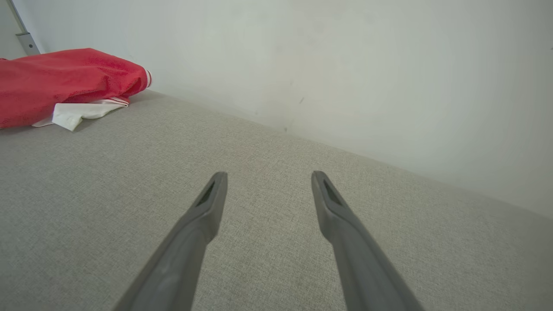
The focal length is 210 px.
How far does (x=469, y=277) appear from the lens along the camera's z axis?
0.640 feet

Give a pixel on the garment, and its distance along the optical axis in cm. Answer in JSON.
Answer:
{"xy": [65, 82], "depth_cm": 31.4}

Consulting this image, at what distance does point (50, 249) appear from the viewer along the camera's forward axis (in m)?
0.177

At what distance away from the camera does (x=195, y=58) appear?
548mm

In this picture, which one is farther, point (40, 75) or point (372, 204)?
point (40, 75)

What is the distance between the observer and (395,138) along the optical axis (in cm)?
45.8

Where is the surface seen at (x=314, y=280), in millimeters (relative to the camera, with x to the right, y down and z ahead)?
(33, 107, 178)

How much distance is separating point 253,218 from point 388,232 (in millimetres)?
143

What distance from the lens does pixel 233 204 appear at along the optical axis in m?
0.228

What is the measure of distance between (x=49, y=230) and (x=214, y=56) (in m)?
0.462

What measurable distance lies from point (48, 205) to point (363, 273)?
0.297 m

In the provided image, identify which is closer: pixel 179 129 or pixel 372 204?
pixel 372 204

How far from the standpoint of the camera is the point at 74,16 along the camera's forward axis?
0.630 m

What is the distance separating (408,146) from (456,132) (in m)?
0.087

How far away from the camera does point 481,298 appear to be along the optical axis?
7.11 inches

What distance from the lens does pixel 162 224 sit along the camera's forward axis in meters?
0.202

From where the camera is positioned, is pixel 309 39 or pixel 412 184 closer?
pixel 412 184

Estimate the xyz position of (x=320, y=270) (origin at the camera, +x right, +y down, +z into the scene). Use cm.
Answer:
(4.0, 10.2, 18.5)
